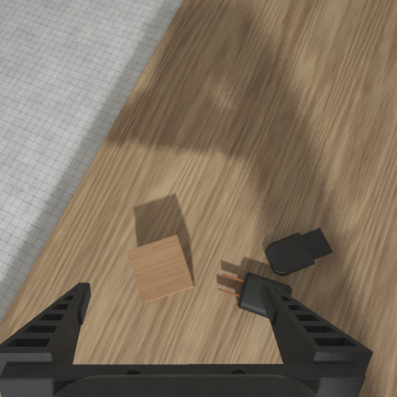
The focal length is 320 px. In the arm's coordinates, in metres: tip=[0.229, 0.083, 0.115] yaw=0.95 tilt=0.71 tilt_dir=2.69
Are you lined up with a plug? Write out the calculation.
Plug: pixel (252, 292)
Spot straight below the gripper: (188, 290)
Error right in the picture ≈ 0.053 m
Error up in the picture ≈ -0.002 m
Picture right, in the arm's axes = (cos(yaw), sin(yaw)) = (cos(0.95), sin(0.95)) = (0.582, 0.813)
Picture up, in the arm's axes = (-sin(yaw), cos(yaw)) = (-0.813, 0.582)
Move = error right · picture right + error up · picture up = 0.053 · (0.582, 0.813) + (-0.002) · (-0.813, 0.582) = (0.032, 0.042) m
New position = tip + move = (0.229, 0.083) + (0.032, 0.042) = (0.261, 0.125) m
Length of the move = √(0.032² + 0.042²) = 0.053 m
Lined up (within 0.02 m)? 0.053 ≥ 0.02, so no
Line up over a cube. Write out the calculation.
Cube: pixel (160, 269)
Spot straight below the gripper: (188, 290)
Error right in the picture ≈ -0.020 m
Error up in the picture ≈ 0.015 m
Picture right, in the arm's axes = (cos(yaw), sin(yaw)) = (cos(0.95), sin(0.95)) = (0.582, 0.813)
Picture up, in the arm's axes = (-sin(yaw), cos(yaw)) = (-0.813, 0.582)
Move = error right · picture right + error up · picture up = -0.020 · (0.582, 0.813) + 0.015 · (-0.813, 0.582) = (-0.024, -0.008) m
New position = tip + move = (0.229, 0.083) + (-0.024, -0.008) = (0.205, 0.075) m
Length of the move = √((-0.024)² + (-0.008)²) = 0.025 m
Already lined up (within 0.02 m)? 0.025 ≥ 0.02, so no
